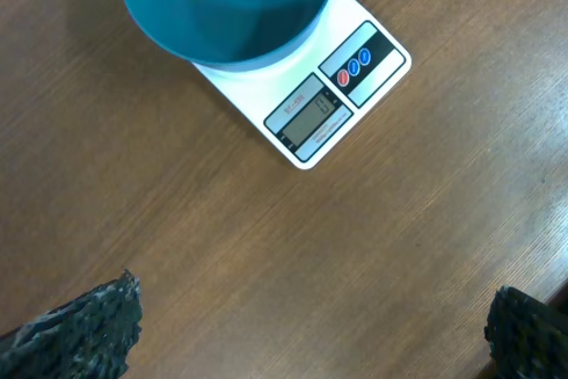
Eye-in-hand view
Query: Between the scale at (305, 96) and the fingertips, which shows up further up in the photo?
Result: the scale at (305, 96)
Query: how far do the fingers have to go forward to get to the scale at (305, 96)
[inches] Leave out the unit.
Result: 10.9
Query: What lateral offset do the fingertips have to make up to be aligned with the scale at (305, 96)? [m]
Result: 0.014 to the left
